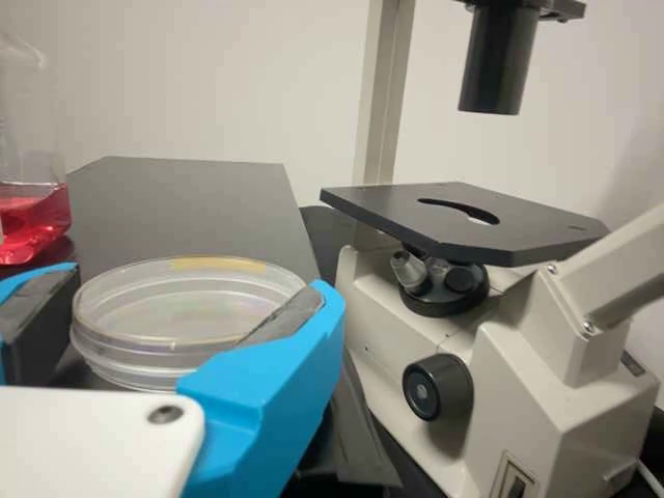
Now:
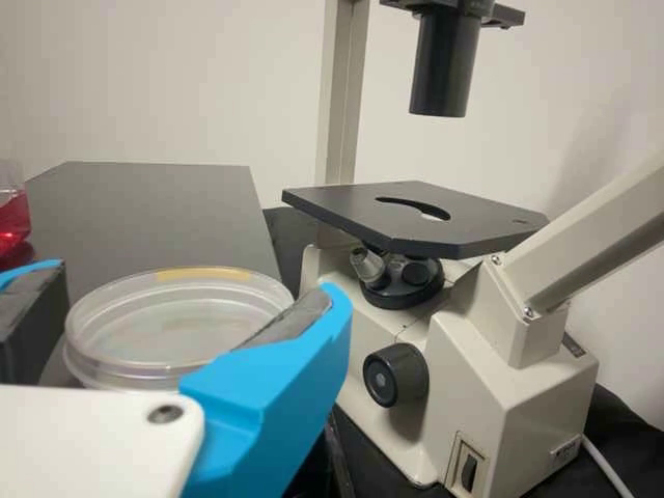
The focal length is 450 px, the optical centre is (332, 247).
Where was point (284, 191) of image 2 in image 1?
[322, 190]
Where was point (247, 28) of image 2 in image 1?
[285, 26]
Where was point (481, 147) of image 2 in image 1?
[527, 148]
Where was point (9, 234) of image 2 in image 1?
[50, 228]
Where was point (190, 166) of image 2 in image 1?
[226, 163]
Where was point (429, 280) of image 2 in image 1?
[474, 287]
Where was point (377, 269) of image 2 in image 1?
[419, 273]
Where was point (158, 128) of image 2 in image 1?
[194, 125]
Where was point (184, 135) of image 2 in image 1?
[219, 132]
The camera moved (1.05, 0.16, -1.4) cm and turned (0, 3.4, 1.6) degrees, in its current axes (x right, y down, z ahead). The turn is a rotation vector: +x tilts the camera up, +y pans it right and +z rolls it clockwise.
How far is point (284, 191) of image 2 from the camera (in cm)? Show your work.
Same point in image 1: (322, 190)
Lens distortion: small
With the camera's turn undone = (322, 190) rotated by (0, -3.4, -1.6) degrees = (294, 190)
Disparity in x = 294 - 284 = 10 px
Pixels from centre = 294 - 332 = -38 px
Depth = (focal length * move right - pixels from centre * move ahead) / disparity = (450 * 1.05 - (-38) * (-1.4)) / 10 = (472.5 - 53.2) / 10 = 419.3 / 10 = 41.9 cm
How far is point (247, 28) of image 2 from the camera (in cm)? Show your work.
Same point in image 1: (285, 26)
Lens distortion: small
With the camera's turn undone = (285, 26) rotated by (0, -3.4, -1.6) degrees = (252, 26)
Disparity in x = 252 - 247 = 5 px, too small to triangulate
Depth by eye ≈ 98.5 cm
